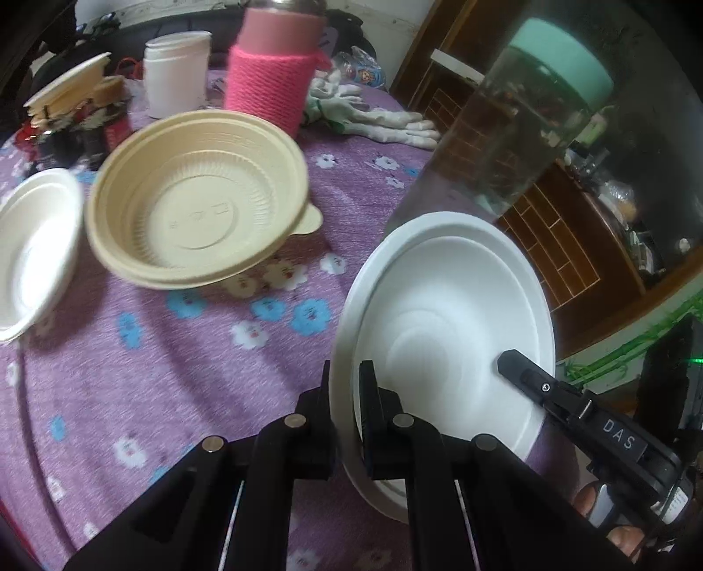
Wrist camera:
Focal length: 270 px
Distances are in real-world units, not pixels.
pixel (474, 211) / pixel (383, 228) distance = 79mm
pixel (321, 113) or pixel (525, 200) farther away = Pixel (525, 200)
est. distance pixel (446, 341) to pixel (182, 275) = 153mm
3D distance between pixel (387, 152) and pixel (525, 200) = 616mm
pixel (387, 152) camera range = 284mm
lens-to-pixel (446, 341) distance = 160mm
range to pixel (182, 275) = 110mm
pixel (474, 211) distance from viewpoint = 168mm
